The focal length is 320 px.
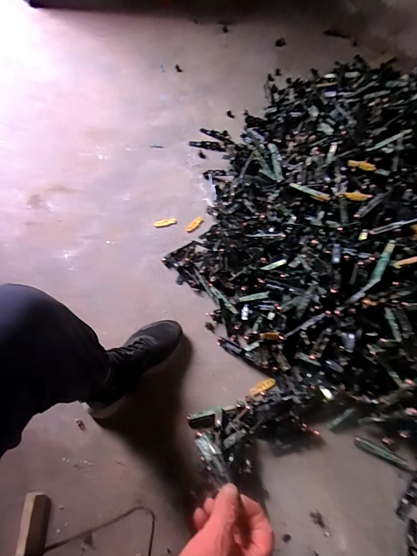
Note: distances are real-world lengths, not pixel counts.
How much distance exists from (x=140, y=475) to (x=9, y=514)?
246mm

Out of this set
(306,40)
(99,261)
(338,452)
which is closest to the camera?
(338,452)

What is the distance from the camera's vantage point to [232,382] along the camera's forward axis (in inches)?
27.33

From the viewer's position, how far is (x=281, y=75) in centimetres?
104.7

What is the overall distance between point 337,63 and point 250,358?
94.2 cm

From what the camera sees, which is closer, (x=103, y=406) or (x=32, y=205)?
(x=103, y=406)

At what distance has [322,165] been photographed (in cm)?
77.5

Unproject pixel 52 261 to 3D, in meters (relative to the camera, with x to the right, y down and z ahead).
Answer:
(-0.402, -0.040, 0.805)

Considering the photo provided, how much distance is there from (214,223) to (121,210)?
253mm

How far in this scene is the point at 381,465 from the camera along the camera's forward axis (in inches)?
25.16

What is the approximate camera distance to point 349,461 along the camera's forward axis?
0.641 meters

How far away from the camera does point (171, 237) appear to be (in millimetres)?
849

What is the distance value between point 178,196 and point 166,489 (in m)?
0.702

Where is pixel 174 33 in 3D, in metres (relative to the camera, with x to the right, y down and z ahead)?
(-0.102, -0.714, 0.982)

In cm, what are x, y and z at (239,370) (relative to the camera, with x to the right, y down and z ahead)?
(6.7, 20.6, 70.7)

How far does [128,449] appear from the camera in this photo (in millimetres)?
618

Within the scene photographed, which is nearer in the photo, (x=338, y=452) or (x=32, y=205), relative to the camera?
(x=338, y=452)

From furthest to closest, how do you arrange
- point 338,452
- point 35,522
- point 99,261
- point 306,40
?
point 306,40
point 99,261
point 338,452
point 35,522

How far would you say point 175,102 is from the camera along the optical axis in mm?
990

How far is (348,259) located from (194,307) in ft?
1.138

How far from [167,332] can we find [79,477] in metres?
0.328

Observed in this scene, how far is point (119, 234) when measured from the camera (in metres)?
0.835

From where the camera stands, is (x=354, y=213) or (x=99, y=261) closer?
(x=354, y=213)
